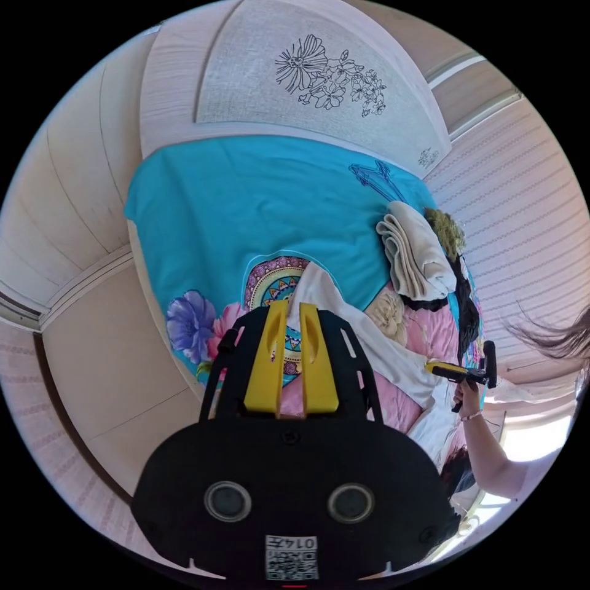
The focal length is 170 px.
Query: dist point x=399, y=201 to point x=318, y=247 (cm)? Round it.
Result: 49 centimeters.
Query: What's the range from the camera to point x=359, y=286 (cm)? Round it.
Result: 46 centimeters.
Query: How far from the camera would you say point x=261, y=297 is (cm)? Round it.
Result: 33 centimeters.
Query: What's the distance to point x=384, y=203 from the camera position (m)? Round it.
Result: 0.65 meters.
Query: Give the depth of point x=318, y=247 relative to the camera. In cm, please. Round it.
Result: 41 centimeters.
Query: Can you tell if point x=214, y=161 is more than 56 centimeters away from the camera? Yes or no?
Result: No.
